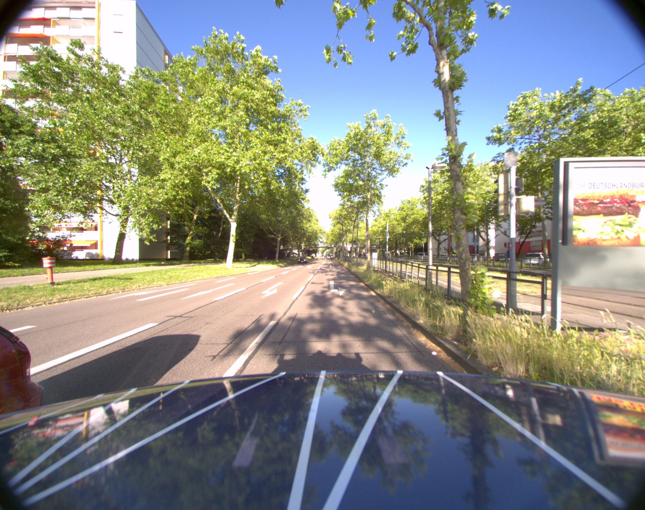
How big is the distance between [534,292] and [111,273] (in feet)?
71.0

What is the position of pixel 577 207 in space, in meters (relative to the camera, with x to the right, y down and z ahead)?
(3.46, -0.68, 3.10)

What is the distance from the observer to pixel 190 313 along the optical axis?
7143 mm

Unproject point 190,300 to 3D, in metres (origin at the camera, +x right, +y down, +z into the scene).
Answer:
(-5.43, 1.76, 9.24)

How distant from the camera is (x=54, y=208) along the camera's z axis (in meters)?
13.5

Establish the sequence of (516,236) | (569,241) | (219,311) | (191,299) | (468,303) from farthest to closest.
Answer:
(191,299) → (219,311) → (516,236) → (468,303) → (569,241)

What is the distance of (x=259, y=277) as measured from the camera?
18.4 m

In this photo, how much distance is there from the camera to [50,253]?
1671 cm

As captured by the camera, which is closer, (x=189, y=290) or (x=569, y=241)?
(x=569, y=241)

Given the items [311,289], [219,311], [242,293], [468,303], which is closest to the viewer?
[468,303]

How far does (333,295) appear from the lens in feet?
30.8

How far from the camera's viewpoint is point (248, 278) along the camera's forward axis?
17.7 m

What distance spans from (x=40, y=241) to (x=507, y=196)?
2854cm

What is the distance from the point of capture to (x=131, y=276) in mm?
13941

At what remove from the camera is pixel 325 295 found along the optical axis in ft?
31.4

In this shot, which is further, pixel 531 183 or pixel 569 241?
pixel 531 183

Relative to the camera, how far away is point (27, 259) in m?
14.7

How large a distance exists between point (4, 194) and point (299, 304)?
798 inches

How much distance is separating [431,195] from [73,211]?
1995 centimetres

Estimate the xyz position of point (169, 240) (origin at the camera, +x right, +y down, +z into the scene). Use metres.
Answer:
(-24.04, -2.65, 35.17)

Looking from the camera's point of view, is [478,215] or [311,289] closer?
[478,215]

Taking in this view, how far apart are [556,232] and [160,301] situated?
11.6 m

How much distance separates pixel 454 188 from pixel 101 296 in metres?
13.6
